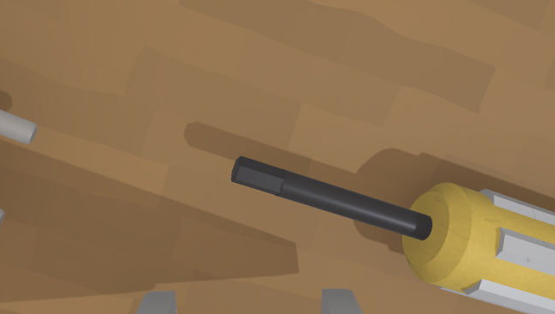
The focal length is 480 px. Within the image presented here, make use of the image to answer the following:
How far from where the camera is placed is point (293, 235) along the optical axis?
11.8cm

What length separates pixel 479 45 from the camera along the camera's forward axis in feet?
0.38

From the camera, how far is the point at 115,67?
0.10 meters

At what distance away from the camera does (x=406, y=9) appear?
4.30 inches

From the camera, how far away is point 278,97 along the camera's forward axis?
0.11m

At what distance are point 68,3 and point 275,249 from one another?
72 millimetres

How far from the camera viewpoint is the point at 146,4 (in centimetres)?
9.9

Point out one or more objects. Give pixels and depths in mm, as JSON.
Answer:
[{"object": "screwdriver", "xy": [479, 245], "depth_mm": 100}]

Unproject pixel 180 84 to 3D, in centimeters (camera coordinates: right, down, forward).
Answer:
(-2.1, -1.6, 10.4)

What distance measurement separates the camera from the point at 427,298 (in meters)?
0.13

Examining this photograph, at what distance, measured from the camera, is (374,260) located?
12.4cm

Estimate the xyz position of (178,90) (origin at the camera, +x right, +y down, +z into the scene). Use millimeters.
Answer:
(-22, -15, 104)
